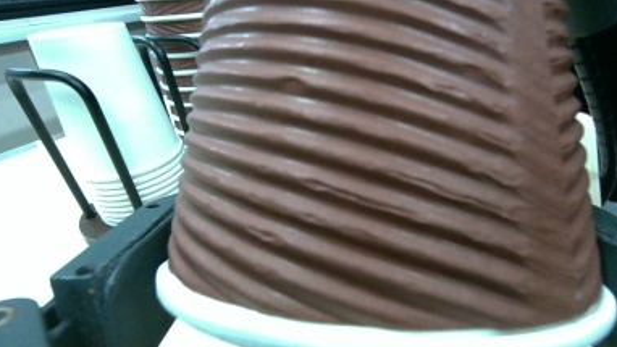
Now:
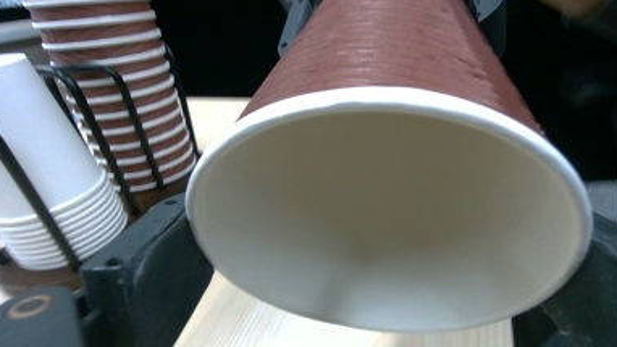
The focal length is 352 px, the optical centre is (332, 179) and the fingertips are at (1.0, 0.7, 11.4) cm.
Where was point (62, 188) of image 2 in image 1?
[143, 153]
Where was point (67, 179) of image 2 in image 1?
[148, 146]
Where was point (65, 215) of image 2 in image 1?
[143, 178]
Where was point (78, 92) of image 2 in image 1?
[166, 63]
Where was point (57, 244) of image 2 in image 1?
[133, 205]
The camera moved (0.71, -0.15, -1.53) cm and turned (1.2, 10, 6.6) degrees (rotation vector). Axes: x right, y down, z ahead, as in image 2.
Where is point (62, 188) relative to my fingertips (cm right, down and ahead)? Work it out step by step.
In image 1: (143, 153)
Lens distortion: small, but the shift is too small to rely on once the turn is undone
Depth by eye: about 22.7 cm
Right of the camera: about -17.7 cm
Down from the camera: about 0.6 cm
From the fingertips = (right, down, depth) - fingertips = (-17.7, 0.6, 22.7) - (1.0, 0.7, 11.4) = (-18.7, -0.1, 11.3) cm
Between the fingers? no
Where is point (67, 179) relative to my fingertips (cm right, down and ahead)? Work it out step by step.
In image 1: (148, 146)
Lens distortion: small
Corrected for the turn = (148, 146) rotated by (-1.2, -10, -6.6) degrees = (59, 178)
Disparity in x = 59 - 67 = -8 px, too small to triangulate
Depth by eye: about 22.9 cm
Right of the camera: about -17.5 cm
Down from the camera: about 0.0 cm
From the fingertips = (right, down, depth) - fingertips = (-17.5, 0.0, 22.9) - (1.0, 0.7, 11.4) = (-18.5, -0.7, 11.5) cm
Between the fingers? no
